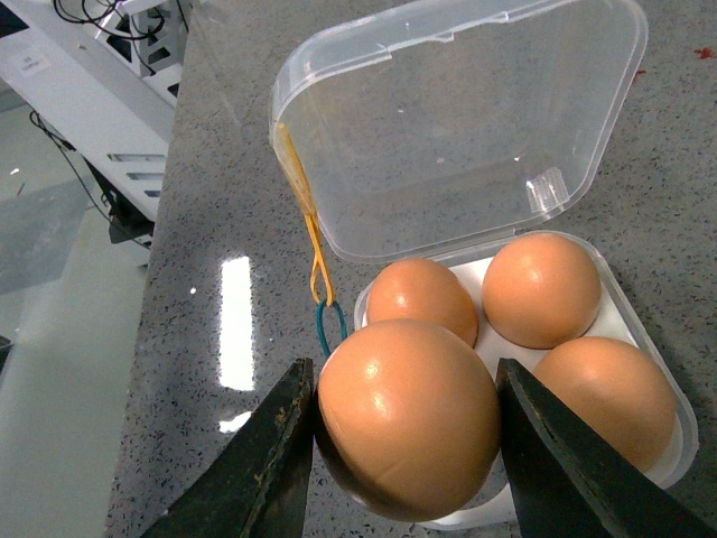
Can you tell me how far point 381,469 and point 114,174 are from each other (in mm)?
1512

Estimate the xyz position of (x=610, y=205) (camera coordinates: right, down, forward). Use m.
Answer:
(0.131, -0.036, 0.232)

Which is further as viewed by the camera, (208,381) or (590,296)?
(208,381)

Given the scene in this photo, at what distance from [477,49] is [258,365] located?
0.172 m

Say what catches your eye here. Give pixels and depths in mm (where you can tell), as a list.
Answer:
- egg (410, 414): 81 mm
- box (629, 336)

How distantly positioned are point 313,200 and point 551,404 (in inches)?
3.92

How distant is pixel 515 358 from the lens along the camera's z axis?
0.166 meters

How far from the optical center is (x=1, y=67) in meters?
1.095

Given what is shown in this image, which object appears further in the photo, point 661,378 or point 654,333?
point 654,333

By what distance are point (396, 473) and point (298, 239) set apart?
0.674 ft

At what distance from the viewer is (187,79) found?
0.445m

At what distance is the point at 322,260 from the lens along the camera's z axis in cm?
15.6

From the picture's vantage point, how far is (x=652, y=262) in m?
0.208

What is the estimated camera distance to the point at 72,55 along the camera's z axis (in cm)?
106.6

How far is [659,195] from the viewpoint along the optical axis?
228 millimetres

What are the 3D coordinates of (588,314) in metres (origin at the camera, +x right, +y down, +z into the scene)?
(0.081, 0.014, 0.157)

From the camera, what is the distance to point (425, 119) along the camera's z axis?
0.150 meters

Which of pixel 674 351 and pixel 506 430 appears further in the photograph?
pixel 674 351
